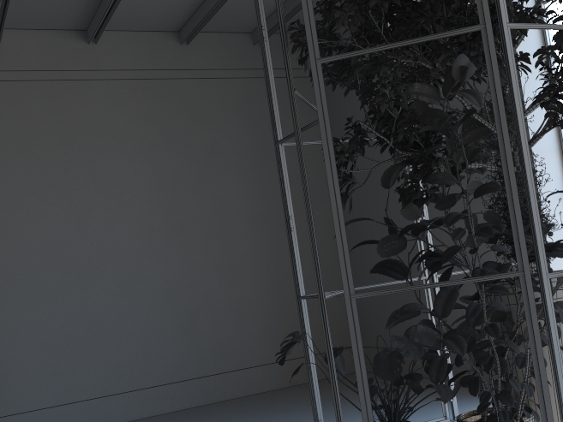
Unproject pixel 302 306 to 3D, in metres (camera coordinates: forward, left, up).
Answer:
(5.42, -0.15, -0.69)

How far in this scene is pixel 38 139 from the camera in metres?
8.21

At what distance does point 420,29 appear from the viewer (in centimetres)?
414

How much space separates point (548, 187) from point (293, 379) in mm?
4026

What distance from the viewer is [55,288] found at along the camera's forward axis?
26.4ft

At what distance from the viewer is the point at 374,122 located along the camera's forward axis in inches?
174

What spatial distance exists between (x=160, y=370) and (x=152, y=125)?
276cm

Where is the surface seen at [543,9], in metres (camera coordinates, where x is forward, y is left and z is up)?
(4.10, -1.41, 1.08)

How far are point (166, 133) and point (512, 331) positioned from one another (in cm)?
548

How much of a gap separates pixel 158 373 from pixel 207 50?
3.81 m

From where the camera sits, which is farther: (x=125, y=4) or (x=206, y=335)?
(x=206, y=335)

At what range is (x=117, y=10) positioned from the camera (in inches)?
321

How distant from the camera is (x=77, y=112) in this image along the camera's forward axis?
8.43 m

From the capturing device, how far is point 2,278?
25.8 ft

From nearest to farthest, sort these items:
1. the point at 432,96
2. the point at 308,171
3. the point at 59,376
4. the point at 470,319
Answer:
1. the point at 432,96
2. the point at 470,319
3. the point at 59,376
4. the point at 308,171

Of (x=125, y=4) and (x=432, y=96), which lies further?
(x=125, y=4)

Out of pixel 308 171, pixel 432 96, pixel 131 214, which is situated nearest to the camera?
pixel 432 96

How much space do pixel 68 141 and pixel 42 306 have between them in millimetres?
1797

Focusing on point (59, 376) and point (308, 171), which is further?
point (308, 171)

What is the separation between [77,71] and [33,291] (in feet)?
8.03

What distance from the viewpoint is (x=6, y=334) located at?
780 cm

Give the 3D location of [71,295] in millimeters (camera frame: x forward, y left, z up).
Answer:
(8121, 2227, -904)

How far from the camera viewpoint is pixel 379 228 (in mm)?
8698
